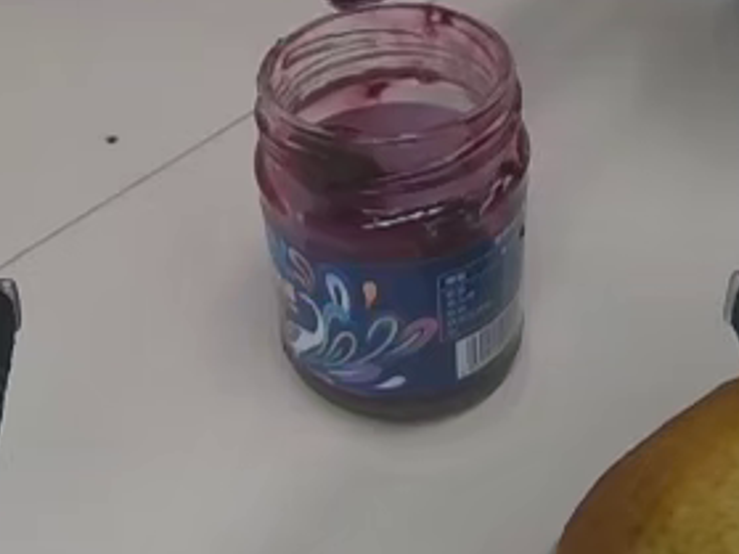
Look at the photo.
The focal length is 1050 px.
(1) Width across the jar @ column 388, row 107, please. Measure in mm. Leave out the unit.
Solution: 51
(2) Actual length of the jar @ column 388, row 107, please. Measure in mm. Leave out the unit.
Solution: 89
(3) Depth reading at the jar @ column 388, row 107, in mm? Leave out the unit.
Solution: 220
